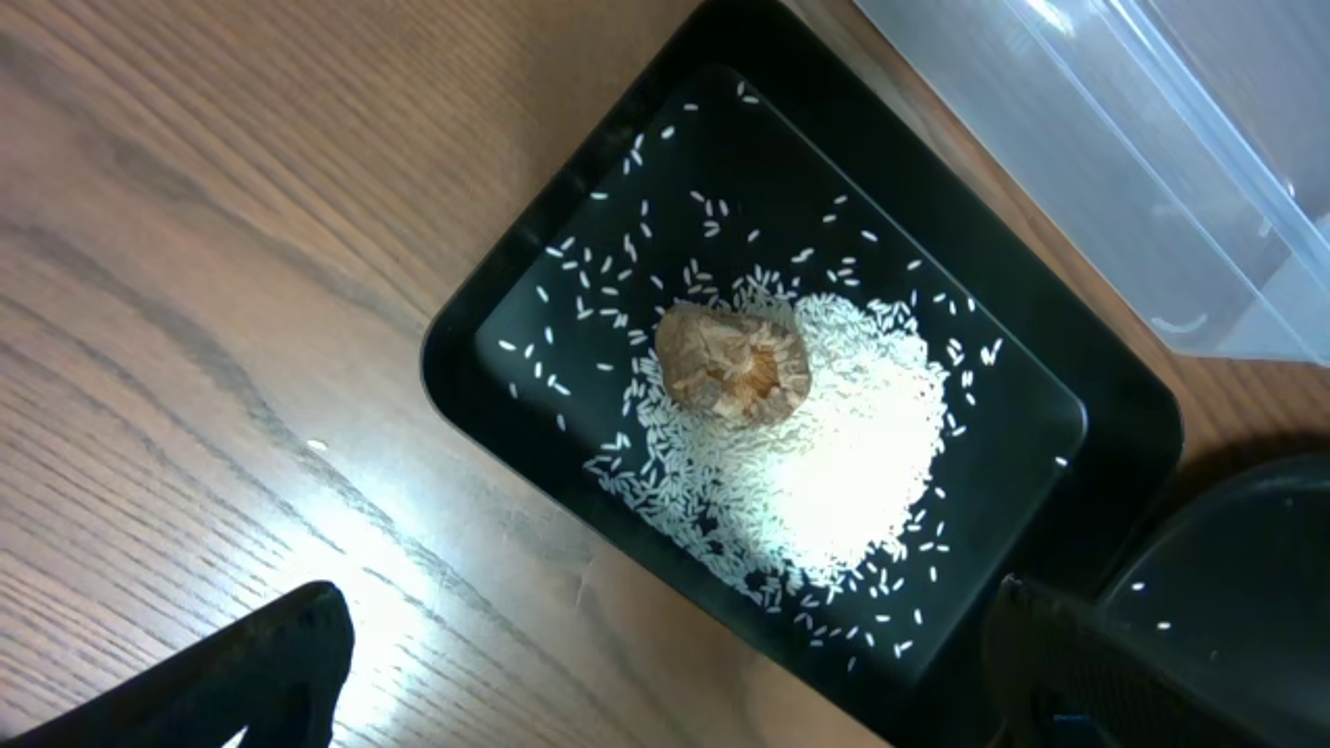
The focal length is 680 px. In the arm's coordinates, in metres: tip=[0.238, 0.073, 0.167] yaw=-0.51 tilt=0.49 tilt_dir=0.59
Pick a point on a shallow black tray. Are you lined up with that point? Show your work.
Shallow black tray: pixel (796, 146)
Spot straight below the gripper: (561, 451)
Error right in the picture ≈ 0.096 m
Error up in the picture ≈ 0.126 m
Picture right, in the arm's axes = (cos(yaw), sin(yaw)) = (cos(-0.51), sin(-0.51)) = (0.873, -0.488)
Picture up, in the arm's axes = (-sin(yaw), cos(yaw)) = (0.488, 0.873)
Move = error right × picture right + error up × picture up = 0.096 × (0.873, -0.488) + 0.126 × (0.488, 0.873) = (0.145, 0.063) m
Target = tip + move = (0.238, 0.073) + (0.145, 0.063) = (0.383, 0.136) m
Length of the move = √(0.145² + 0.063²) = 0.158 m
Lined up (within 0.02 m)? 0.158 ≥ 0.02, so no
